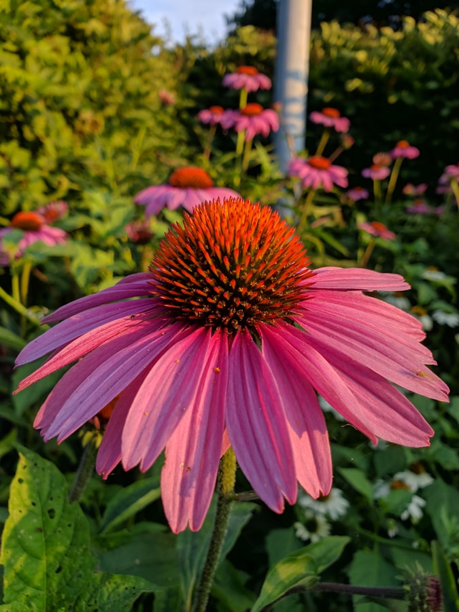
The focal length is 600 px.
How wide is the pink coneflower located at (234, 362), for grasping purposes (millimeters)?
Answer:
About 92 mm
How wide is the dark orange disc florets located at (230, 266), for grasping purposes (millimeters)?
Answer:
About 34 mm
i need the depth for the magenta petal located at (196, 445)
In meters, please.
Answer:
About 0.121 m
